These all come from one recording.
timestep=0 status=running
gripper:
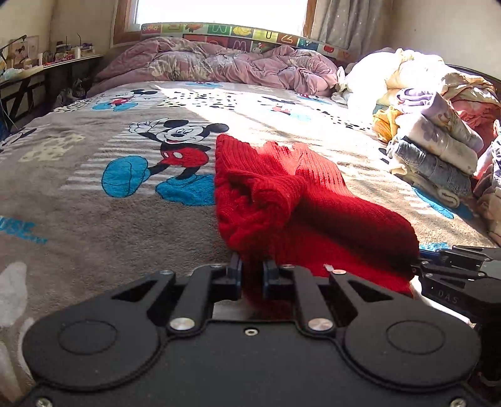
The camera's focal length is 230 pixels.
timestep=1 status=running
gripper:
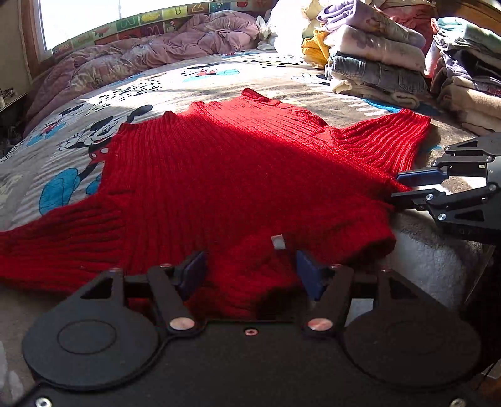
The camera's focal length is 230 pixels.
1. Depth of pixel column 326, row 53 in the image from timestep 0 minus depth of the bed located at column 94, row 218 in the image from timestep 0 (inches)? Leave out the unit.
41.7
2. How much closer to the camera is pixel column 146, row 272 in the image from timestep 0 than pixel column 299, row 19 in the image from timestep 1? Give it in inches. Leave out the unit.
25.4
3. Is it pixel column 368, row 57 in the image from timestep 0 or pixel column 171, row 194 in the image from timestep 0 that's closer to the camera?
pixel column 171, row 194 in the image from timestep 0
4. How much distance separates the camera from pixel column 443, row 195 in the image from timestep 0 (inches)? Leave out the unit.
13.9
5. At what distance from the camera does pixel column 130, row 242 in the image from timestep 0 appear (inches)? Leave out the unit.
6.9
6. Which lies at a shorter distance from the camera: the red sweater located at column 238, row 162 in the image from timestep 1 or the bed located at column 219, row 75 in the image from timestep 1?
red sweater
